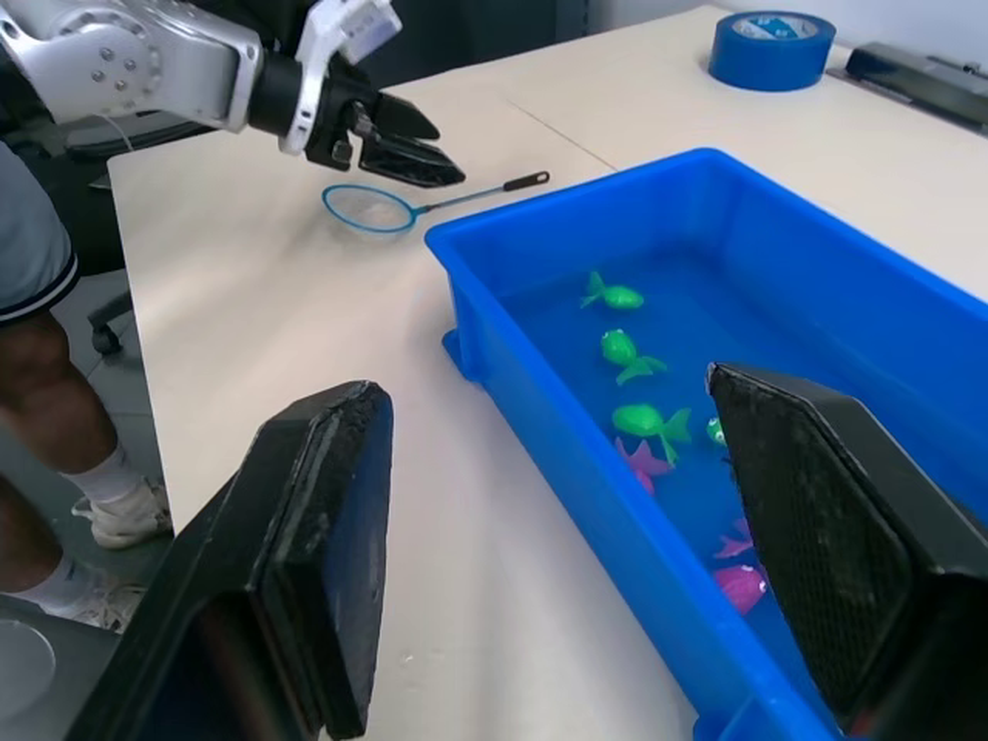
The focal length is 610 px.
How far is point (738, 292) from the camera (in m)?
0.377
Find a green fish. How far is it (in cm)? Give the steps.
Pixel: (639, 420)
Endpoints: (630, 404), (688, 442)
Size in the image = √((688 − 630)² + (442 − 404)²) = 69 px
Physical size ≈ 3.3 cm
Depth = focal length × physical size / size in the image = 610 × 3.3 / 69 = 29.2 cm
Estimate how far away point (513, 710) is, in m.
0.227
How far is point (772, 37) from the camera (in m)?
0.648
